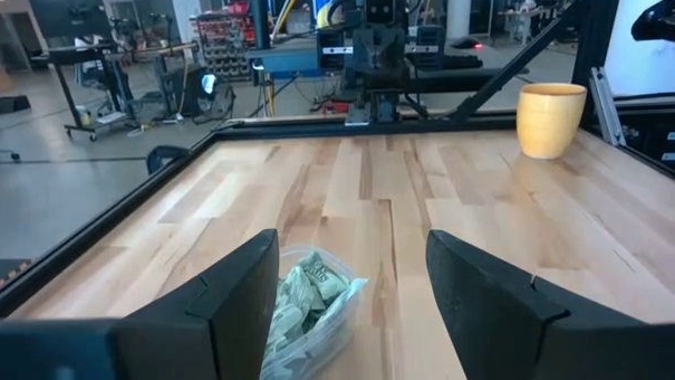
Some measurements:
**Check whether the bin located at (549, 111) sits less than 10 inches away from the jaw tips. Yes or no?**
No

